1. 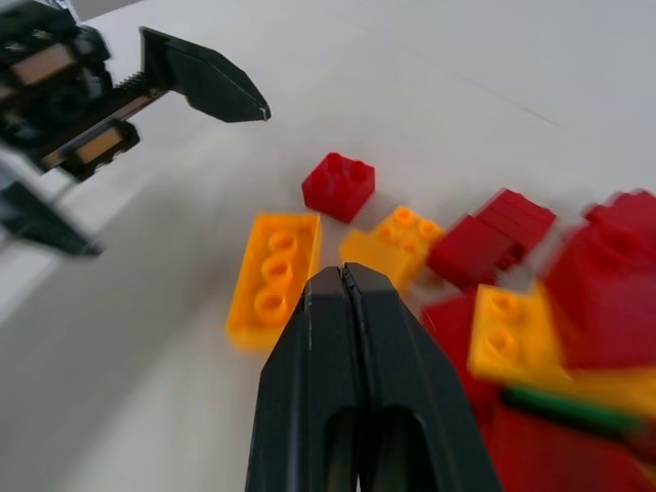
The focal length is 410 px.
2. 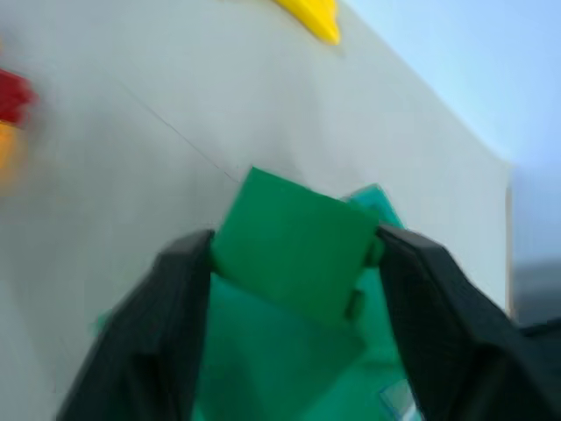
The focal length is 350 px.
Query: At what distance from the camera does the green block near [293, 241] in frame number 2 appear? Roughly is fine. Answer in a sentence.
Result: The z-distance from the camera to the green block near [293, 241] in frame number 2 is 91 millimetres.
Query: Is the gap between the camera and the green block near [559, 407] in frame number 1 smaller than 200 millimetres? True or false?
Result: true
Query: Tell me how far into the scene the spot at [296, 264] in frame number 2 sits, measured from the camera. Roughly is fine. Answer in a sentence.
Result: The distance from the camera to the spot at [296, 264] in frame number 2 comes out to 90 millimetres.
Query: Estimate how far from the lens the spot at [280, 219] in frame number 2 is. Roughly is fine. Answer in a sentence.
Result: The camera sees the spot at [280, 219] in frame number 2 at a depth of 92 millimetres.
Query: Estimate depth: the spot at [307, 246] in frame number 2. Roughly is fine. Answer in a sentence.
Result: From the lens, the spot at [307, 246] in frame number 2 is about 90 millimetres away.
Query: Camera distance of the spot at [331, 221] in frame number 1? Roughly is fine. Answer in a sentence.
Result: Relative to the camera, the spot at [331, 221] in frame number 1 sits at a depth of 216 millimetres.
